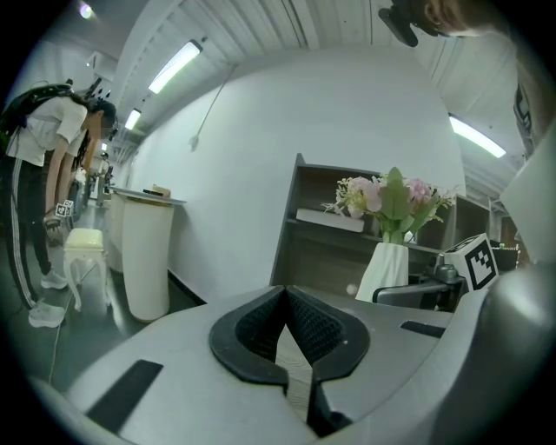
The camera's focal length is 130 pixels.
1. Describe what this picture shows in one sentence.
A wide-angle view past dark gripper jaws shows a white vase of pink flowers in front of a grey shelf, with a stool, a counter and people standing on the left.
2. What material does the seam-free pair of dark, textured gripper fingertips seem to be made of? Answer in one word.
Rubber
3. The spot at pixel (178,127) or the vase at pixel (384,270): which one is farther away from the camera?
the spot at pixel (178,127)
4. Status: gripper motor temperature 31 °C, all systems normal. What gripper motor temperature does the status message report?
The gripper motor temperature is reported as 31 °C.
